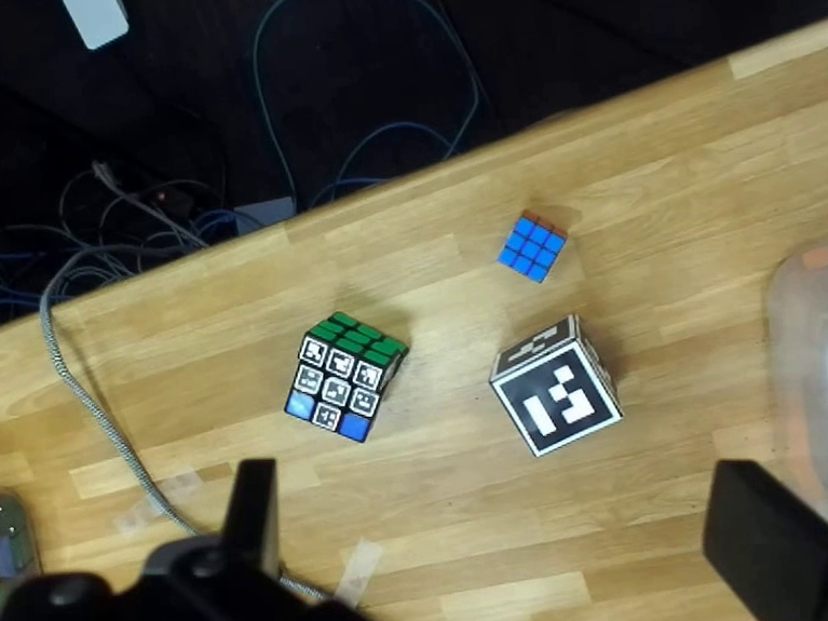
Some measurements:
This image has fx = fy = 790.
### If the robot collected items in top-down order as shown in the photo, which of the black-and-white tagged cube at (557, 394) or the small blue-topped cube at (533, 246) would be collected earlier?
the small blue-topped cube

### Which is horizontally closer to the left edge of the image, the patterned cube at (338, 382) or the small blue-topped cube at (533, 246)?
the patterned cube

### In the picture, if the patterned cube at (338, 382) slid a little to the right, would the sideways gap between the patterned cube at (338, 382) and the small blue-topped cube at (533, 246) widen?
no

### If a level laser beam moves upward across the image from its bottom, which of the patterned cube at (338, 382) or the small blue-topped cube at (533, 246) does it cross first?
the patterned cube

